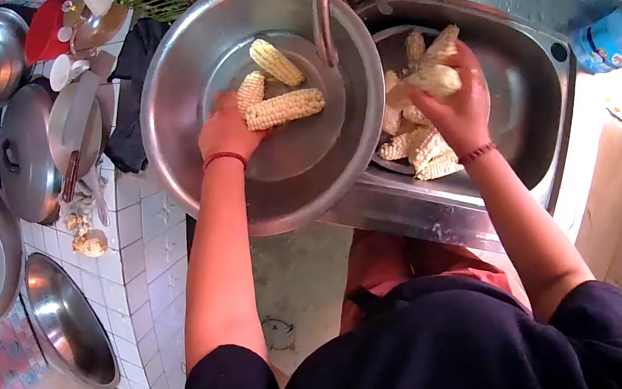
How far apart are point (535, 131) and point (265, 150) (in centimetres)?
54.3

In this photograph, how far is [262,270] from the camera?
1.542 m

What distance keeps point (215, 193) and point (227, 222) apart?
0.043 metres

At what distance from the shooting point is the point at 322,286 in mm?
1382

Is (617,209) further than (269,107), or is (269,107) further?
(617,209)

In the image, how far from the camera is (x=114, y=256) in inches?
26.34

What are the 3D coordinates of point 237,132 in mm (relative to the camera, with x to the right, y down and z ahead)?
(-110, -92, 453)

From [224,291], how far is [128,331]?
0.629 metres

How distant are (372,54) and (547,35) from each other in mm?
372

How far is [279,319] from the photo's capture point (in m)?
1.475

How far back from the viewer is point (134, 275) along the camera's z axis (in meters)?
0.733

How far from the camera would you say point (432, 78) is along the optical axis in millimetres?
334

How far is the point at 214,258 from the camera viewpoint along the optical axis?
35.2 centimetres

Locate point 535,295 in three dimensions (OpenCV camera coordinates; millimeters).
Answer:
(285, 126, 308)

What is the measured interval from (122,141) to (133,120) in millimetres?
53

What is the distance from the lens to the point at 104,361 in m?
0.880

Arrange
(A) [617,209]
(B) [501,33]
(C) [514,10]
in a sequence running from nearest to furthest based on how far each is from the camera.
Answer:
(C) [514,10] < (B) [501,33] < (A) [617,209]

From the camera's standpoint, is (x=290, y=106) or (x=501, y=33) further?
(x=501, y=33)

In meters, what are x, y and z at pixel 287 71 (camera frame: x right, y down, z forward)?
(-0.041, -0.197, 0.473)

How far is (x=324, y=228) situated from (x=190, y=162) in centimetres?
93.9

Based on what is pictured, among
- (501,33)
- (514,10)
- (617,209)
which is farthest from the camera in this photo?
(617,209)

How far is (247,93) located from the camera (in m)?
0.482
